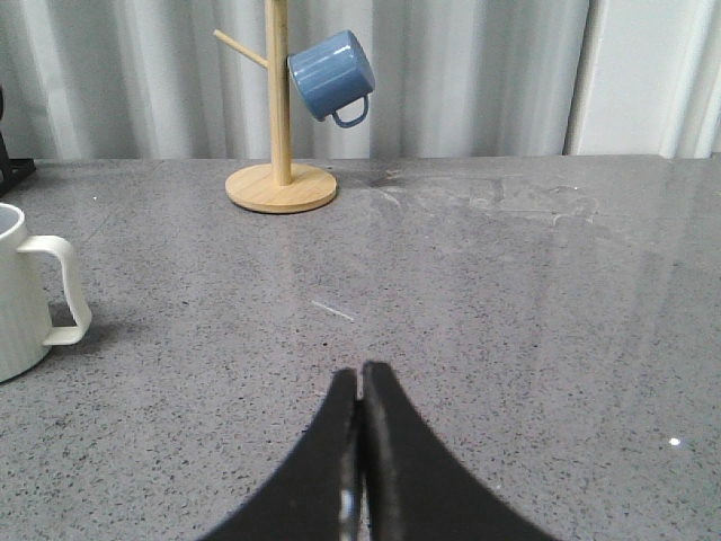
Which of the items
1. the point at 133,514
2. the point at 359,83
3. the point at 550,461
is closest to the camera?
the point at 133,514

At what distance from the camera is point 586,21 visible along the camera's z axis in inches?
27.29

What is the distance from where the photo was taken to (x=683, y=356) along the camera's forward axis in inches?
14.61

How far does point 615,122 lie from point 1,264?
70.7 cm

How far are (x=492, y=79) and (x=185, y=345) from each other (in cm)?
53.7

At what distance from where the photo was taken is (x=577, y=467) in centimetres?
29.0

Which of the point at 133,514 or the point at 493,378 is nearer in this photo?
the point at 133,514

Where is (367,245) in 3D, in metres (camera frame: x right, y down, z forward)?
(0.002, -0.013, 0.516)

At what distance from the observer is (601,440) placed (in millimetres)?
306

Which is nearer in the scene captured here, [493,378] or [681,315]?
[493,378]

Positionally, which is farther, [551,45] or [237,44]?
[551,45]

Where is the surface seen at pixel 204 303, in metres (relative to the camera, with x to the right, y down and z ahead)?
(-0.124, 0.035, 0.427)

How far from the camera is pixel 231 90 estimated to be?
0.72 metres

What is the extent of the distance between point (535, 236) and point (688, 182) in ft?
0.86

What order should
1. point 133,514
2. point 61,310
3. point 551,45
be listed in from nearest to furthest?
point 133,514
point 61,310
point 551,45

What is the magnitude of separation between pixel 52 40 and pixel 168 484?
606 mm

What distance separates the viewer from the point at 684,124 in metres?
0.73

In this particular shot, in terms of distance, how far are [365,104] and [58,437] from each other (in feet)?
1.37

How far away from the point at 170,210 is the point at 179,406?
0.31 metres

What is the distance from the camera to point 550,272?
1.550 ft

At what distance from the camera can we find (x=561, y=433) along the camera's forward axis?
0.31m

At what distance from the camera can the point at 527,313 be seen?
1.365ft

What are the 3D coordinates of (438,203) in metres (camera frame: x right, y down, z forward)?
(0.081, -0.061, 0.605)
